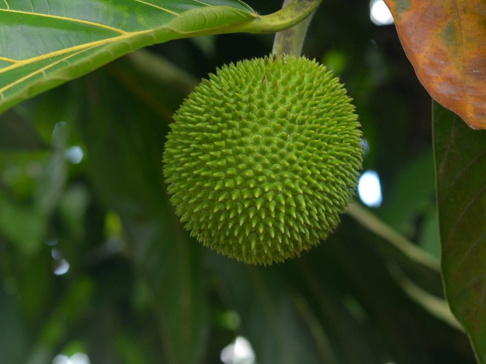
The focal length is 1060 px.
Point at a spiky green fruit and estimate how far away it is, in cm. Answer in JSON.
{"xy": [265, 158], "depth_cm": 61.9}
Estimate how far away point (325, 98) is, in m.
0.647
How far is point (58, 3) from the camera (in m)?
0.579
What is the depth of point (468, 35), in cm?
59.8
